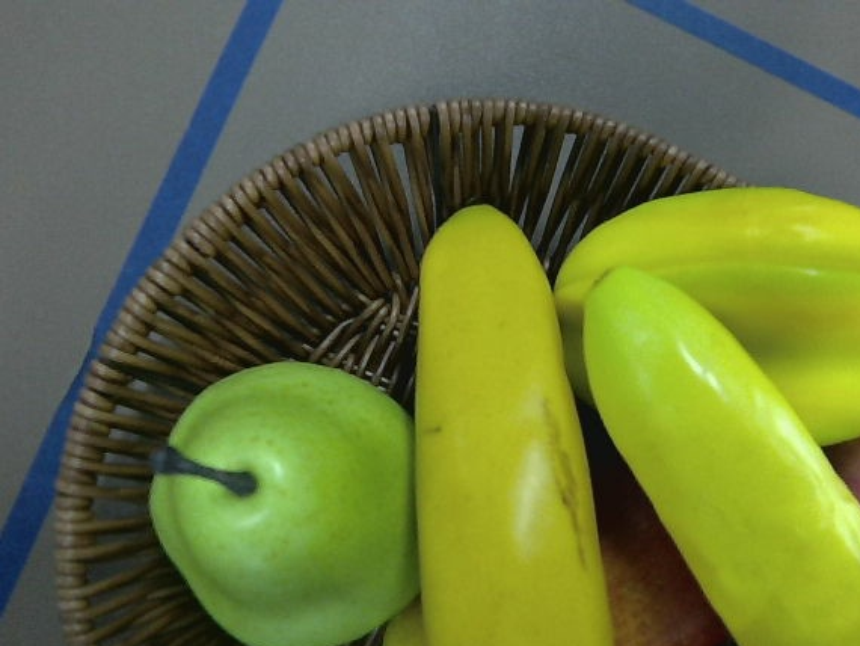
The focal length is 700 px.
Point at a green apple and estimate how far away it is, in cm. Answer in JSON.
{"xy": [282, 506], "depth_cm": 14.1}
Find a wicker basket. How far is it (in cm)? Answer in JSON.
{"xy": [296, 267], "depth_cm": 20.8}
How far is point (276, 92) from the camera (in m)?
0.223
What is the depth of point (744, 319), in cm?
17.3
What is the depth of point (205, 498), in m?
0.139
